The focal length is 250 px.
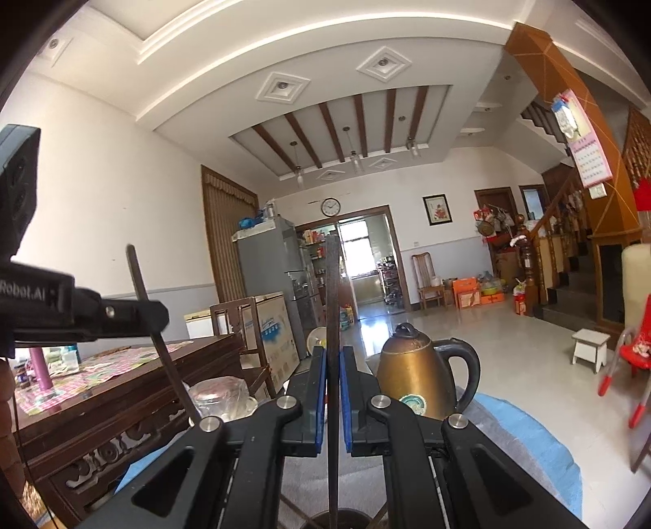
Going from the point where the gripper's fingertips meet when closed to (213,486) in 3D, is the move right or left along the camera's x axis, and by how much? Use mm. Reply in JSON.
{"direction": "left", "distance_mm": 34}

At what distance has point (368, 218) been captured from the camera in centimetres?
461.9

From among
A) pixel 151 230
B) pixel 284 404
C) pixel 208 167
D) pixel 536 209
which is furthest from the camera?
pixel 536 209

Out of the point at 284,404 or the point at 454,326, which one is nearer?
the point at 284,404

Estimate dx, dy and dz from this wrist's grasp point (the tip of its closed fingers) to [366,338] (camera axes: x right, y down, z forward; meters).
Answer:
(0.517, 0.680, 3.320)

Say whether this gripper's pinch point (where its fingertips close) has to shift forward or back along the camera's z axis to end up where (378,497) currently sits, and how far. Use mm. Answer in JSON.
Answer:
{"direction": "forward", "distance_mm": 146}

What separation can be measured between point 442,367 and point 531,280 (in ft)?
9.447

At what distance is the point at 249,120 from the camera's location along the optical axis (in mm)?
2051

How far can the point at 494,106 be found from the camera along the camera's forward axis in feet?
7.692

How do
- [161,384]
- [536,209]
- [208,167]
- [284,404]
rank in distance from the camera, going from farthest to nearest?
1. [536,209]
2. [208,167]
3. [161,384]
4. [284,404]

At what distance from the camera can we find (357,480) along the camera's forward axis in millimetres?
327

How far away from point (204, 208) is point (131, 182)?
1.060 metres

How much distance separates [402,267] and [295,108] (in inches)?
128.05

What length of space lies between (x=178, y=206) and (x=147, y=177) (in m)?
0.474

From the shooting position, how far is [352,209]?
4513mm

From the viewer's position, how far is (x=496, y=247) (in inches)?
159.50

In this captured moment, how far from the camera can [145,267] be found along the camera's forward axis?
153.2 centimetres

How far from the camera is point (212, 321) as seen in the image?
1.661 m

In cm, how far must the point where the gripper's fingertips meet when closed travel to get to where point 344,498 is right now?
33.3

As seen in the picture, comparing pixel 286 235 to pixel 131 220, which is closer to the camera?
pixel 131 220

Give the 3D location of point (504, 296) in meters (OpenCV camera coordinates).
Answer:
(3.019, 0.149, 3.563)

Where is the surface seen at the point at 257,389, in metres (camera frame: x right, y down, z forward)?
(-0.416, 0.592, 1.325)

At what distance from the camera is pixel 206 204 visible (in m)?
2.478

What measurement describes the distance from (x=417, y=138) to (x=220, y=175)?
2.977 metres

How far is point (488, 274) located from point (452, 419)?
4.889 m

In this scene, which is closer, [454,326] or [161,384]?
[161,384]

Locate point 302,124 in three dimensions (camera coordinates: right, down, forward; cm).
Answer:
(-31.8, -194.8, 252.1)
